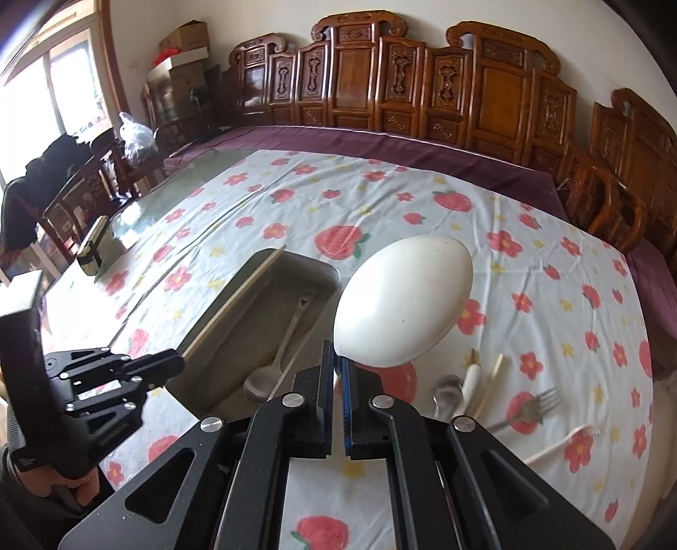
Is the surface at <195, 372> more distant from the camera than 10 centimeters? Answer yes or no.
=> yes
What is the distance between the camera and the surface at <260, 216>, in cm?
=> Roughly 45.4 centimeters.
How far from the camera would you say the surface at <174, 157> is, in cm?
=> Roughly 116.5 centimeters from the viewpoint.
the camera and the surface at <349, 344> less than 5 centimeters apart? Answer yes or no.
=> no
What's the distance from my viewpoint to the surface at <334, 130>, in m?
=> It's roughly 1.090 meters from the lens.
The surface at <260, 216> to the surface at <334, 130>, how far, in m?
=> Looks like 0.892 meters.
